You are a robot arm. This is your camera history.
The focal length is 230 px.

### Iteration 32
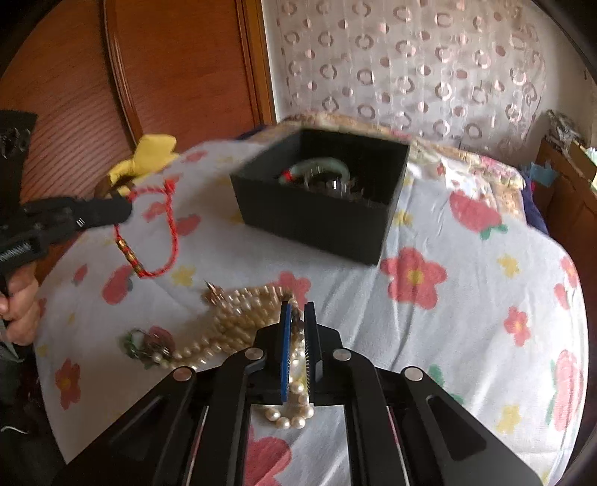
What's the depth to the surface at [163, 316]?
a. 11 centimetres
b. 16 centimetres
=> b. 16 centimetres
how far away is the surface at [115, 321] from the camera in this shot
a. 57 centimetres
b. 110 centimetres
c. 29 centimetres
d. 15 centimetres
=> d. 15 centimetres
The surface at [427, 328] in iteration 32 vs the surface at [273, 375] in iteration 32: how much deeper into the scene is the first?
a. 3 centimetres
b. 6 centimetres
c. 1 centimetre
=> b. 6 centimetres
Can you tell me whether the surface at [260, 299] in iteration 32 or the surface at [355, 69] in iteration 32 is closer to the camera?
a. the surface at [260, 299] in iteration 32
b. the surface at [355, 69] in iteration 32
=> a. the surface at [260, 299] in iteration 32

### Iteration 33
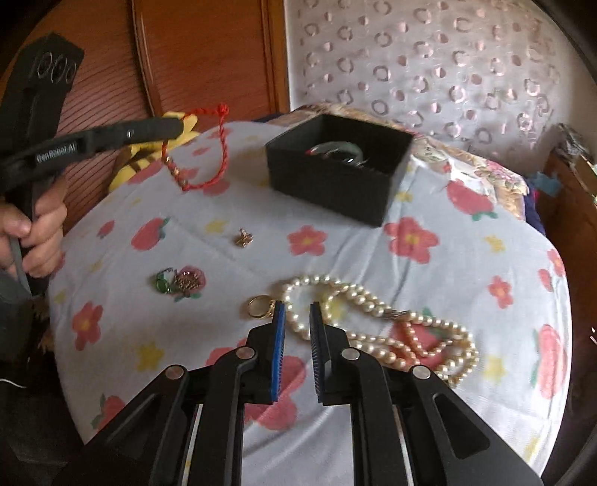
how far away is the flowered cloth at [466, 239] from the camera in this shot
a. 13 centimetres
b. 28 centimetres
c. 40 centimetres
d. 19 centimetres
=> d. 19 centimetres
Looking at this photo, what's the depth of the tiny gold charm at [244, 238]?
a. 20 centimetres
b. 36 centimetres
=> a. 20 centimetres
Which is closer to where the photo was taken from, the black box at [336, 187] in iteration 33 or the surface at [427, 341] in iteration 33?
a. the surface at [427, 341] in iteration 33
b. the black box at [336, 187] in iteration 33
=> a. the surface at [427, 341] in iteration 33
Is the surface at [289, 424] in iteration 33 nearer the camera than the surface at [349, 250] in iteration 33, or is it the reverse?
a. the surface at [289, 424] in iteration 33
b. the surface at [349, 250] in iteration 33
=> a. the surface at [289, 424] in iteration 33

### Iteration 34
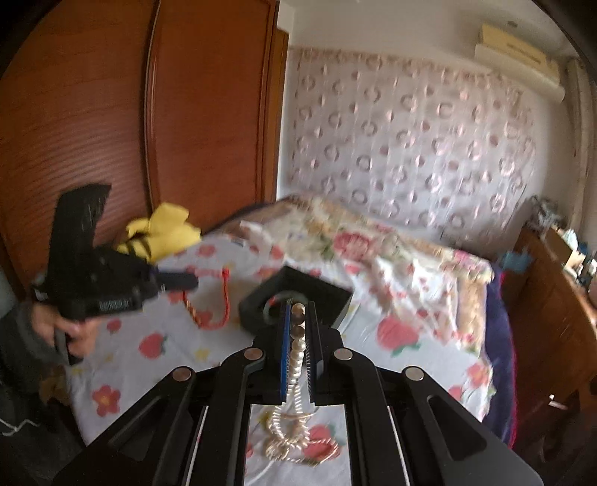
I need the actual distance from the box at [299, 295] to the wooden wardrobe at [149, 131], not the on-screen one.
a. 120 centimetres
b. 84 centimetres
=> b. 84 centimetres
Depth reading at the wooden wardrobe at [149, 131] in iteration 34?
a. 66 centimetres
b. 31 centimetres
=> a. 66 centimetres
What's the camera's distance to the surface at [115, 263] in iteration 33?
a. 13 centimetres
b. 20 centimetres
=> b. 20 centimetres
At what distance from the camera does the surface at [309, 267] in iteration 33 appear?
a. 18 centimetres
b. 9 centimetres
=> a. 18 centimetres
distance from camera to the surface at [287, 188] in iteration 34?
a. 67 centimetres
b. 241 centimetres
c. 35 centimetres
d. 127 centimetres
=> b. 241 centimetres
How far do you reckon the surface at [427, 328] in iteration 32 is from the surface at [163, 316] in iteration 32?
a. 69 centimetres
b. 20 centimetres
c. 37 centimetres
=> b. 20 centimetres
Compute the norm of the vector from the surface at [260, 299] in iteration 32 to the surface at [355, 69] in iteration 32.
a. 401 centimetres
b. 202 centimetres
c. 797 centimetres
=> b. 202 centimetres
